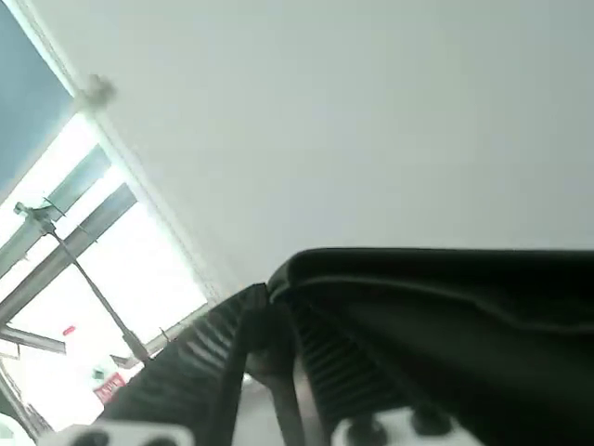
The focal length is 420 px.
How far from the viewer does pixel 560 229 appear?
0.48 metres

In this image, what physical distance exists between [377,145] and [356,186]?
0.190 feet

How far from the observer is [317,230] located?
0.58 m

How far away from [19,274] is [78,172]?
32.5cm

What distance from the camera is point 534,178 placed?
0.48m

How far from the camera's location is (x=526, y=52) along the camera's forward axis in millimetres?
446

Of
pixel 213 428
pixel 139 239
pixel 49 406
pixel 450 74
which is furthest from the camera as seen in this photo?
pixel 49 406

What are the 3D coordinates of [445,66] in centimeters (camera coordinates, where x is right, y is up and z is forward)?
(17.0, 17.7, 47.4)

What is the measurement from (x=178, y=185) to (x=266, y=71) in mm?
213

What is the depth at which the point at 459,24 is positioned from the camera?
460 millimetres

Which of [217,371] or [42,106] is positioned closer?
[217,371]

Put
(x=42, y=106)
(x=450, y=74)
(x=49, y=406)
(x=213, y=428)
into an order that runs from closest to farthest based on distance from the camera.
(x=213, y=428) < (x=450, y=74) < (x=42, y=106) < (x=49, y=406)

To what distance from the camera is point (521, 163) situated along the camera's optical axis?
0.48 m

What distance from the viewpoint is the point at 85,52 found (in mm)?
628

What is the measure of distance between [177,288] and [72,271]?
0.23 metres

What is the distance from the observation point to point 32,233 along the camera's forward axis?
2.949 feet

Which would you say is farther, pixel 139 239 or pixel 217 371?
pixel 139 239

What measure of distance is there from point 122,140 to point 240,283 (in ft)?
0.93

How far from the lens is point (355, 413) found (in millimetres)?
80

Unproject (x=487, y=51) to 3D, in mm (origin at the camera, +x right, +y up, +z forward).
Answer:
(210, 187, 458)

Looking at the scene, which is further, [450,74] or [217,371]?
[450,74]

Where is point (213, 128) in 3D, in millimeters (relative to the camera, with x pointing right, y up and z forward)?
(-115, 132, 586)

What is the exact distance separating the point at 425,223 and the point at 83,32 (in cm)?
56.3
